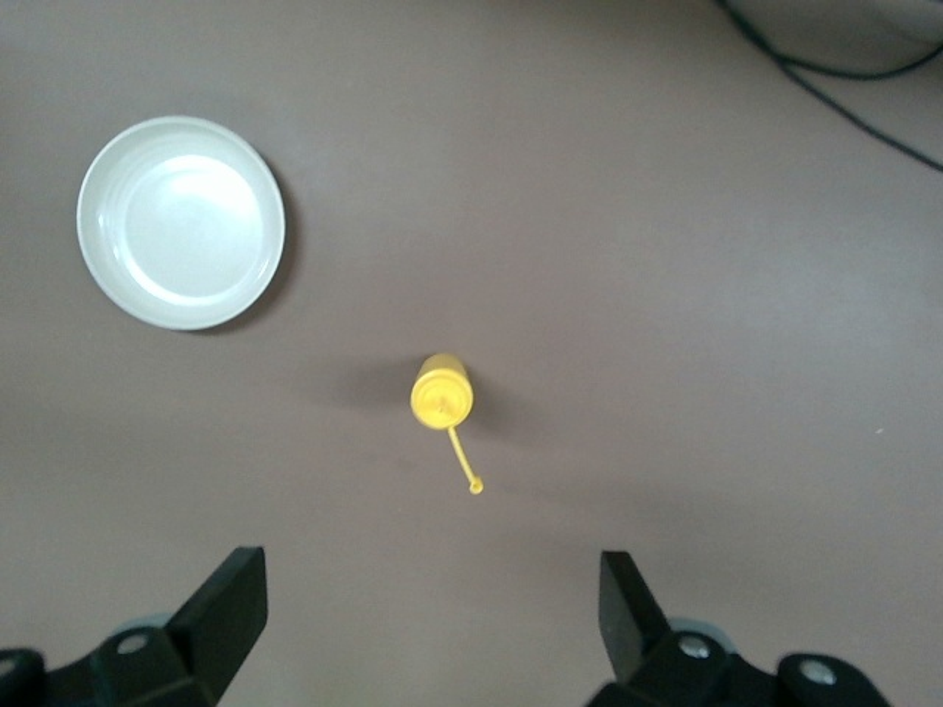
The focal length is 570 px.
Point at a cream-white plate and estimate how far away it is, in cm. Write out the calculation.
Pixel: (181, 212)
Edges: (180, 117), (180, 329)
Size in the image = 329 − 117 = 212 px
True size ≈ 20.1 cm
Distance from the camera = focal length × true size / size in the image = 570 × 20.1 / 212 = 54.0 cm
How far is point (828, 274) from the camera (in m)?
0.580
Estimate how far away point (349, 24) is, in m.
0.550
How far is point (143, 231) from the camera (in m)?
0.562
